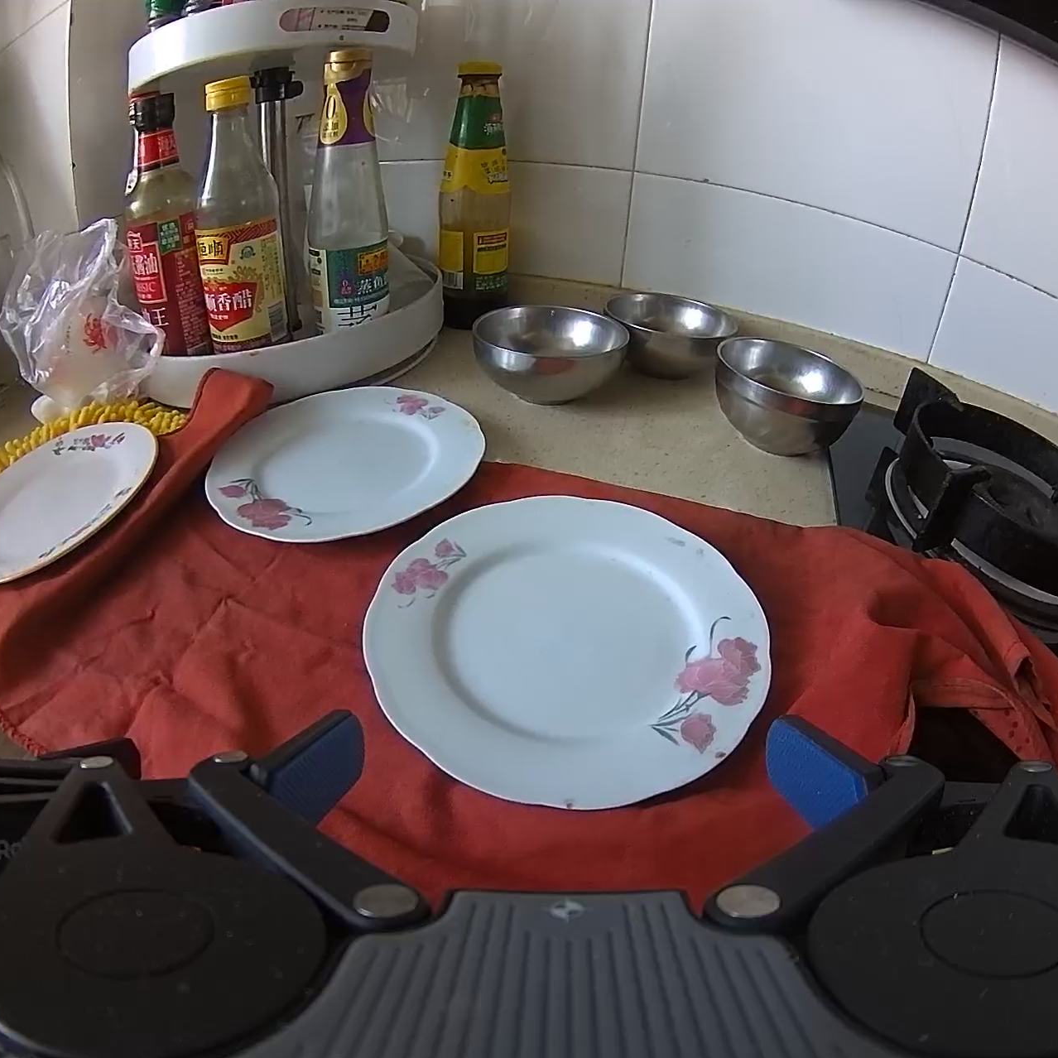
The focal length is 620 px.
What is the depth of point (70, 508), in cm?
30.2
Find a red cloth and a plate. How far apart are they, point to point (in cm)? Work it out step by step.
Red cloth: at (189, 637), depth ~ 25.9 cm
Plate: at (567, 651), depth ~ 26.7 cm
Gap across the image ~ 18.4 cm
Depth gap = 26.7 - 25.9 = 0.8 cm
Straight-line distance = sqrt(gap across the image**2 + depth gap**2) = sqrt(18.4**2 + 0.8**2) = 18.4 cm
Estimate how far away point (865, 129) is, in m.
0.40
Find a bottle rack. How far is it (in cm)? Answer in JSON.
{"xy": [346, 353], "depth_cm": 41.9}
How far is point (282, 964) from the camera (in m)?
0.04
